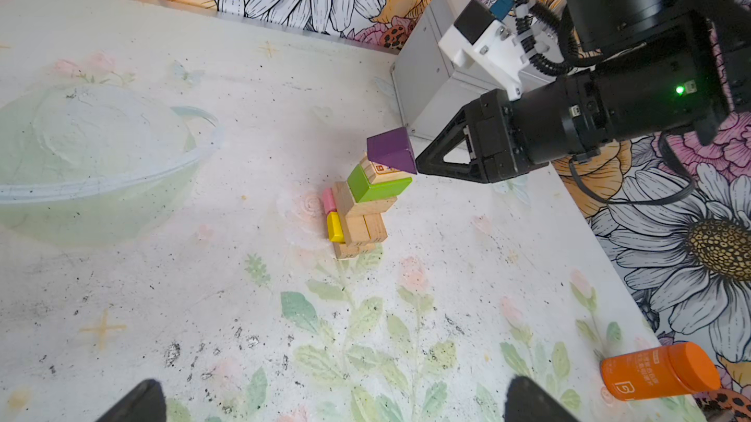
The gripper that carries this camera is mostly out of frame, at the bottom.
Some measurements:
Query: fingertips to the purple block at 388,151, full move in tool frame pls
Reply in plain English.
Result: Measured from the fingertips in the end effector's frame, the purple block at 388,151 lies 54 millimeters right, 29 millimeters down and 271 millimeters forward.
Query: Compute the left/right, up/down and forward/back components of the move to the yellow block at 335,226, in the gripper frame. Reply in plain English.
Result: The gripper should go 1 millimeter right, 121 millimeters down and 290 millimeters forward.
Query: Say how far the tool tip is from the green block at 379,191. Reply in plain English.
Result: The green block at 379,191 is 287 millimeters away.
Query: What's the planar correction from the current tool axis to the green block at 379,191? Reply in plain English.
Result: To line the gripper up with the green block at 379,191 in its own frame, it should move 47 millimeters right and 71 millimeters down.
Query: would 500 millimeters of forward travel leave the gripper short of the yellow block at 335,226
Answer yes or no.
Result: no
